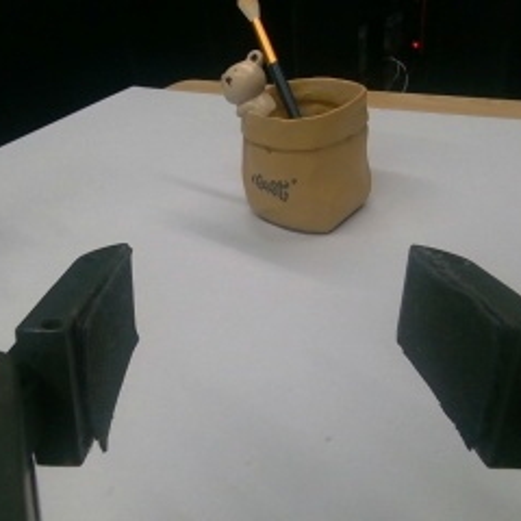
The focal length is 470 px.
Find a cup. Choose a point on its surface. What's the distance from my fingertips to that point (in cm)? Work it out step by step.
Where the fingertips would meet: pixel (264, 287), depth ≈ 11.2 cm
Cup: pixel (307, 153), depth ≈ 26.8 cm
Forward = object depth - fingertip depth = 26.8 - 11.2 = 15.6 cm
Right of the fingertips ≈ 3.6 cm
Down from the fingertips ≈ -6.7 cm
Distance = √(forward² + right² + down²) = √(15.6² + 3.6² + (-6.7)²) = 17.4 cm
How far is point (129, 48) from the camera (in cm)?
124.5
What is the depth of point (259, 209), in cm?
31.9
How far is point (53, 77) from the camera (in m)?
1.103
